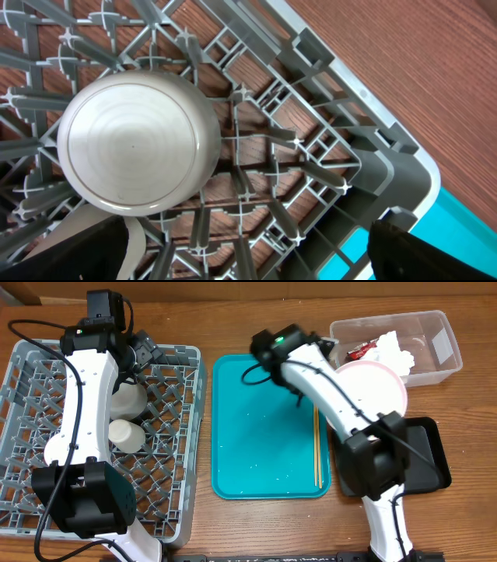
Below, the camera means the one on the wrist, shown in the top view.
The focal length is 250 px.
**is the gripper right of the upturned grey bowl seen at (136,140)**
Yes

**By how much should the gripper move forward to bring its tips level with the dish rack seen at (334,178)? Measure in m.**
Around 0.095 m to go.

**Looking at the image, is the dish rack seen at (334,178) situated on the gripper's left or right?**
Easy: right.

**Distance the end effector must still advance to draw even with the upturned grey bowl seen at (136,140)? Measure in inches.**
3.1 in more.

